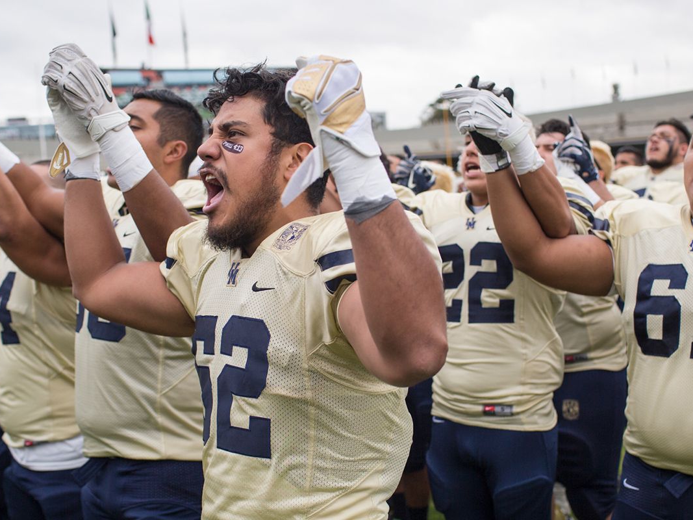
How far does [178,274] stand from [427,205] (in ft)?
6.60

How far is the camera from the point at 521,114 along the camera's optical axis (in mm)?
3162

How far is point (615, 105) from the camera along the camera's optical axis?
81.6 ft

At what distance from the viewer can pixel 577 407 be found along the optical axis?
4.06 m

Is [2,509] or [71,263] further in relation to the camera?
[2,509]

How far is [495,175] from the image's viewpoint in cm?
278

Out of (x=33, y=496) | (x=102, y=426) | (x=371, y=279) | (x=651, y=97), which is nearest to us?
(x=371, y=279)

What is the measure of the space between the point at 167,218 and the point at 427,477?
2.80 metres

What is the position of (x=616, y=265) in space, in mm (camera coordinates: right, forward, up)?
(1038, 2903, -21)

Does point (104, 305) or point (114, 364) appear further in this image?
point (114, 364)

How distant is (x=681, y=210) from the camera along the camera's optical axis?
9.38 feet

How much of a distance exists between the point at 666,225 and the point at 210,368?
5.90ft

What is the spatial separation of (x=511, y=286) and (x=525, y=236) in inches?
27.6

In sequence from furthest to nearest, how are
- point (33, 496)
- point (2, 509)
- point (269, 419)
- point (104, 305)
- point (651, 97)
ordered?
point (651, 97) > point (2, 509) > point (33, 496) > point (104, 305) > point (269, 419)

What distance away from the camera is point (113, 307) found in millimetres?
2256

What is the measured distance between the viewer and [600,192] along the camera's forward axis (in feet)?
11.9

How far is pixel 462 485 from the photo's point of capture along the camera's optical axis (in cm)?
343

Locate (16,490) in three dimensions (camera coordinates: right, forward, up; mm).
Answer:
(-1423, 3289, -993)

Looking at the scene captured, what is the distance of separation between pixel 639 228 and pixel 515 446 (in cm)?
109

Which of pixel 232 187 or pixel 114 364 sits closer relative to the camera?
pixel 232 187

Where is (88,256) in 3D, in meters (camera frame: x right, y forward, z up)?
(-0.78, 2.30, 0.01)

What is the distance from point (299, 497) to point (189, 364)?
3.67 feet

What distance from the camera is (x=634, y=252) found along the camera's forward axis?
9.29 ft
